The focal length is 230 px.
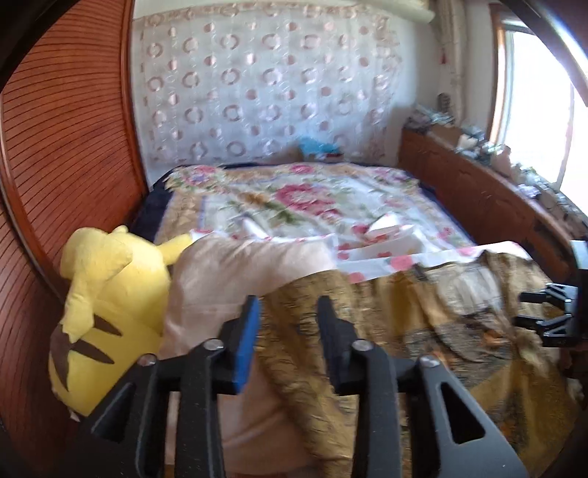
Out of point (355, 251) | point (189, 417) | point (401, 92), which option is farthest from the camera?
point (401, 92)

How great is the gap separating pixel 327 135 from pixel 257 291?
189.1 centimetres

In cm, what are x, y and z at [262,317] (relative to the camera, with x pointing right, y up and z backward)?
(-2.2, -5.9, -18.5)

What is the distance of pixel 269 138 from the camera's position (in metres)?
1.730

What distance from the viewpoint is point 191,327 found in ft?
0.610

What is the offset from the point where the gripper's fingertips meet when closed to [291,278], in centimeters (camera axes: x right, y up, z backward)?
(0.3, 0.5, -8.1)

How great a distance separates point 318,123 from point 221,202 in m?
1.283

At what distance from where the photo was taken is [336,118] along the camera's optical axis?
5.503ft

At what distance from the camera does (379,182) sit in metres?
1.140

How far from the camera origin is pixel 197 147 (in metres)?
1.658

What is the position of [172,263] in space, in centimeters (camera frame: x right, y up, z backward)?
(-24.7, -3.4, -44.2)

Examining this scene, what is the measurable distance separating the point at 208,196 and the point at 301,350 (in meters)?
0.904

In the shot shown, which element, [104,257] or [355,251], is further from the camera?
[355,251]

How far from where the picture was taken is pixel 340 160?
1694 mm

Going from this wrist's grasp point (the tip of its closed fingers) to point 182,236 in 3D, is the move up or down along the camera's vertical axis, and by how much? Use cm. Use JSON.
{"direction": "up", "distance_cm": 5.9}

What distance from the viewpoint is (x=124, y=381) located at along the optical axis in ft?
0.164

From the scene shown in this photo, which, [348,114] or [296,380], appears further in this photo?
[348,114]

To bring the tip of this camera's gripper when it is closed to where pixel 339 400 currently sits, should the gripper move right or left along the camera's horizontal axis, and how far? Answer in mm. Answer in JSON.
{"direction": "right", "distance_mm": 36}

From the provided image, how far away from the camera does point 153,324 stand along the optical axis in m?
0.350

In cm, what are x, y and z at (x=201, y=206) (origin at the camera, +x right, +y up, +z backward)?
(-34.3, 16.4, -85.1)

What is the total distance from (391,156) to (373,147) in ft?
0.819

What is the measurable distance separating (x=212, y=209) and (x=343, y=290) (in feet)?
2.471

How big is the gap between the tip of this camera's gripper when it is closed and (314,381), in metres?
0.062

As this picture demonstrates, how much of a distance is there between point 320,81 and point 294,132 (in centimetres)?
50.6

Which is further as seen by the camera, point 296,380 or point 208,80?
point 208,80

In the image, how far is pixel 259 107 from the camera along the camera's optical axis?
5.080 ft

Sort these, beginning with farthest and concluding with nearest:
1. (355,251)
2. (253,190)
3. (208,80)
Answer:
(208,80)
(253,190)
(355,251)
